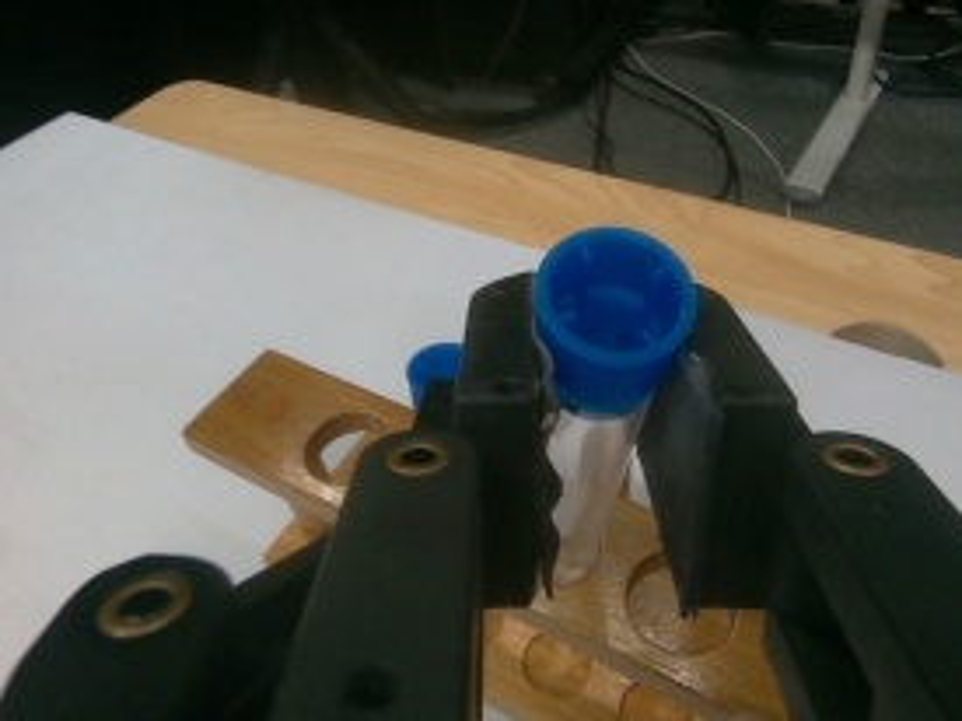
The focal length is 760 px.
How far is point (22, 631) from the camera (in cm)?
25.9
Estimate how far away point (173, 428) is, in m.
0.320
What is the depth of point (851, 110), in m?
1.542
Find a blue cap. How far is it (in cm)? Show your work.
Location: (613, 288)
Edge pixels: (615, 229), (615, 414)
Apparent span = 414 − 229 = 185 px
True span ≈ 2.2 cm
Depth = focal length × true span ÷ apparent span = 760 × 2.2 ÷ 185 = 9.0 cm
